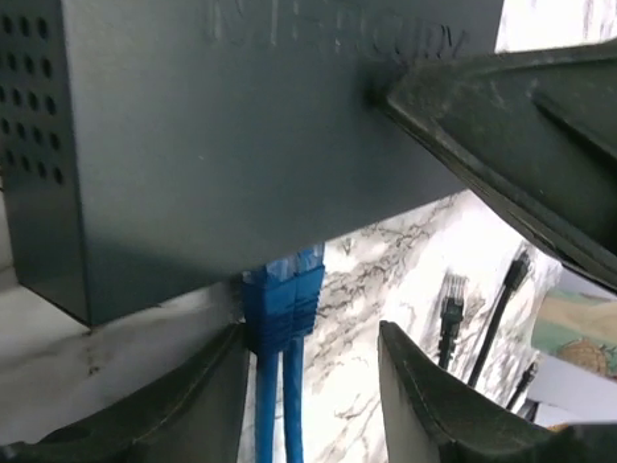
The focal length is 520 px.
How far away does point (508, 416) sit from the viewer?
7.7cm

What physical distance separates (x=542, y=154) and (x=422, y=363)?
2.45 inches

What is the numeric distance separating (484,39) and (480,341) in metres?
0.257

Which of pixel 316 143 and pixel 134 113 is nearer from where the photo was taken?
pixel 134 113

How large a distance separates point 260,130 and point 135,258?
0.035 metres

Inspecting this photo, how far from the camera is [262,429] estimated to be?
15.6 centimetres

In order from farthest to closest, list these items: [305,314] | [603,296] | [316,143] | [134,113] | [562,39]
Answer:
[603,296], [562,39], [305,314], [316,143], [134,113]

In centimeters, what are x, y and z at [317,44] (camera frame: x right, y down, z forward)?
(0.2, -3.9, 11.0)

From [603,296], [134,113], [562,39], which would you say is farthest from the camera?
[603,296]

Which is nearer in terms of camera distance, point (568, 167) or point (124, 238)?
point (124, 238)

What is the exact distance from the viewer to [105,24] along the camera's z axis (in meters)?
0.074

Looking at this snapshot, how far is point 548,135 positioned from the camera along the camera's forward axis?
0.126 meters

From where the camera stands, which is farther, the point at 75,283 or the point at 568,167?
the point at 568,167

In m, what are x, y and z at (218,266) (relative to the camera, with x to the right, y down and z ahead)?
(-0.018, 0.007, 0.103)

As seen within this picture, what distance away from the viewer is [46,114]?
0.077 metres

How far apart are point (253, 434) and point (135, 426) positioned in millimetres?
103

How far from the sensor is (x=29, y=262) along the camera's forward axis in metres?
0.092

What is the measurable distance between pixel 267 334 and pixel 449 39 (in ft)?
0.335

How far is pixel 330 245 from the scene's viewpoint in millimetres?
180

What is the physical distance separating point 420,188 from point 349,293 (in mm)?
54

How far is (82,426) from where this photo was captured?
0.077 meters

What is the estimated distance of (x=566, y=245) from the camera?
0.127 metres

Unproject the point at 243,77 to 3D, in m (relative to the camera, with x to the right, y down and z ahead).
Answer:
(-0.012, -0.028, 0.096)
